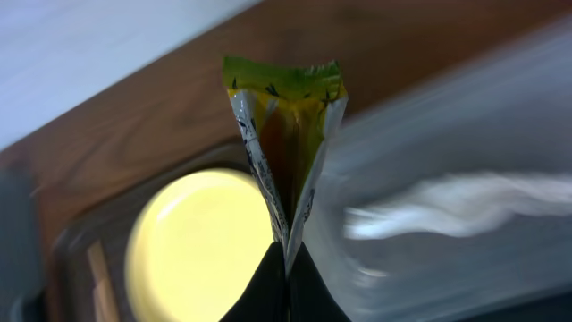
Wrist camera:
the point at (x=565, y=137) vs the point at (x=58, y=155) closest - the point at (x=565, y=137)
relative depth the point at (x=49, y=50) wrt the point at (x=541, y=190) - 2.7 in
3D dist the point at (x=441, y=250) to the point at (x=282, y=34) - 11.1 in
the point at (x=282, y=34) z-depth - 13.5 in
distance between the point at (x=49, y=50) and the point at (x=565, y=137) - 19.9 in
